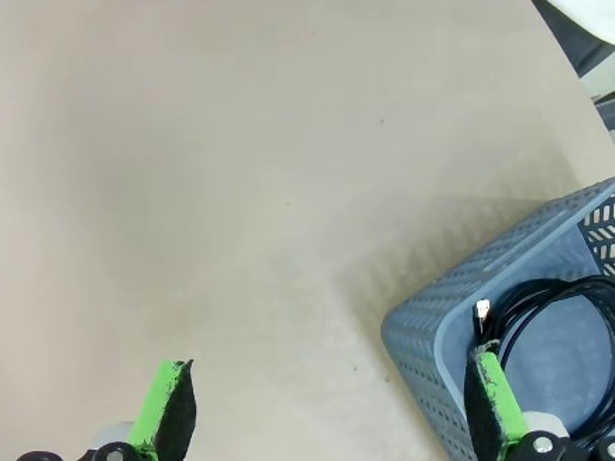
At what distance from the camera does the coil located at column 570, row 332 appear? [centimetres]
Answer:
39.1 centimetres
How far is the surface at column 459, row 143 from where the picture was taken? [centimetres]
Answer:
39.2 centimetres
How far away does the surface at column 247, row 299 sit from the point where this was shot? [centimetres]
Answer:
35.3 centimetres
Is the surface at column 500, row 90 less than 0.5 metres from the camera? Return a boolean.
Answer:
true
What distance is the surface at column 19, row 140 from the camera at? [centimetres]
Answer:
33.5 centimetres
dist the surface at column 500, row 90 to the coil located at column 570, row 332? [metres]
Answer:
0.216 metres
